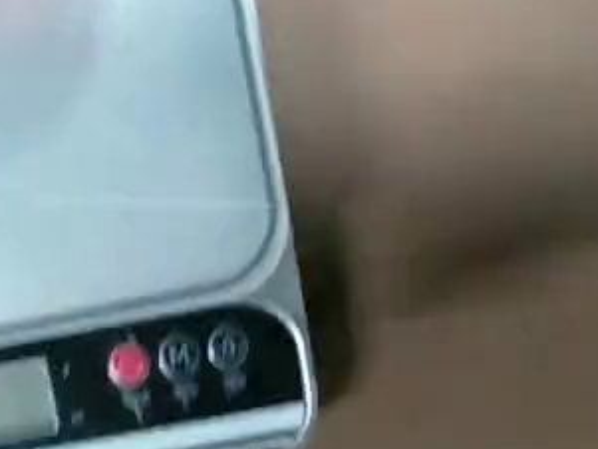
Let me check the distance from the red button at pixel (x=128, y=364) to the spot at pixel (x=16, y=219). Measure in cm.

5.2 centimeters.

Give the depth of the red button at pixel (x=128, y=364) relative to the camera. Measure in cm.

21.8 centimeters.

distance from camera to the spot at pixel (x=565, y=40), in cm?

26.3 centimeters.

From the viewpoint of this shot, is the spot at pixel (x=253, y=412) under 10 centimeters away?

No.

